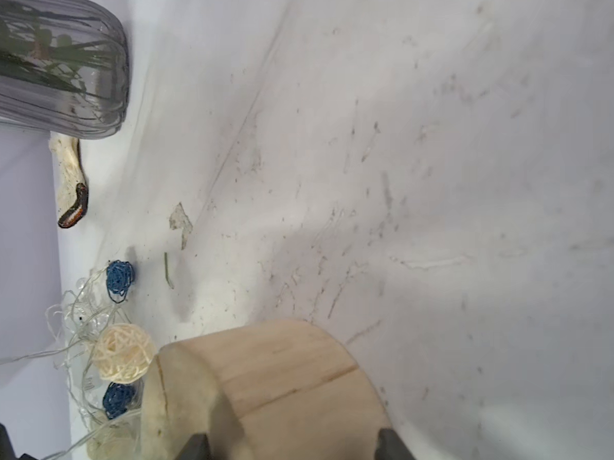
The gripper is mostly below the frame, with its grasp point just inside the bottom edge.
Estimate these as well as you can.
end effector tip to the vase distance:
12.0 inches
